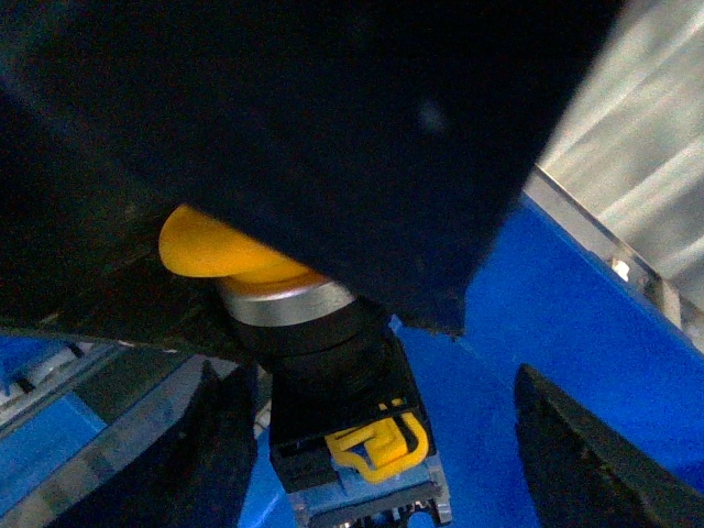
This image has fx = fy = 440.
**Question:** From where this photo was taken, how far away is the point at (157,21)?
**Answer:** The point at (157,21) sits about 6.0 cm away.

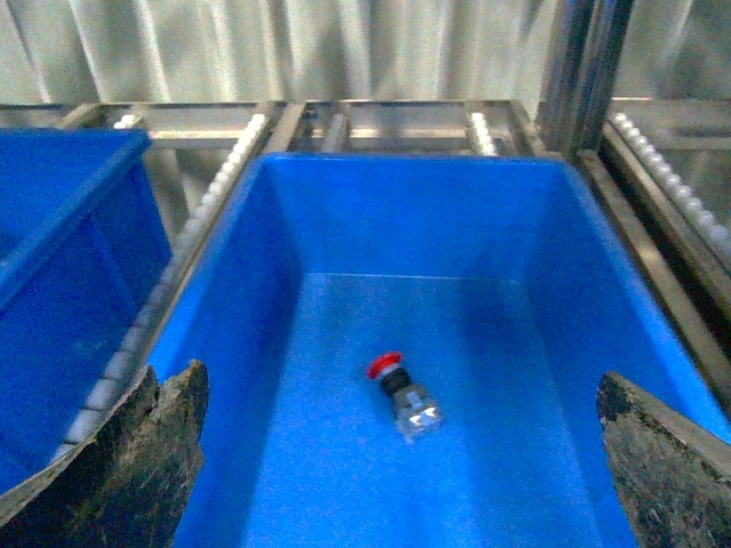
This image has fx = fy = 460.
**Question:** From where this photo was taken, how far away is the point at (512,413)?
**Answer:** The point at (512,413) sits about 43.3 cm away.

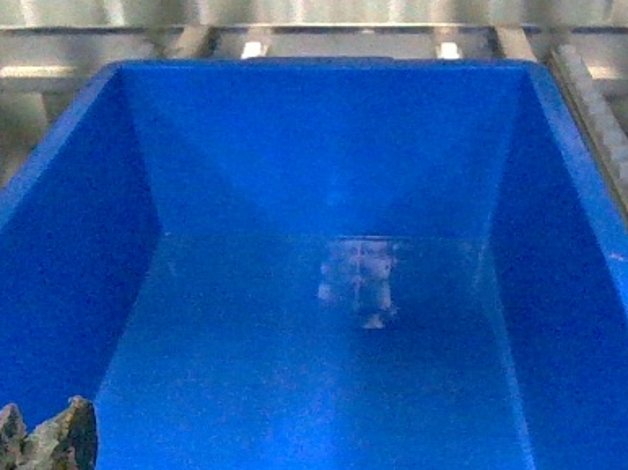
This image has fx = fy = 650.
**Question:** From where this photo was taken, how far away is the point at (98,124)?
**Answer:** The point at (98,124) sits about 52.9 cm away.

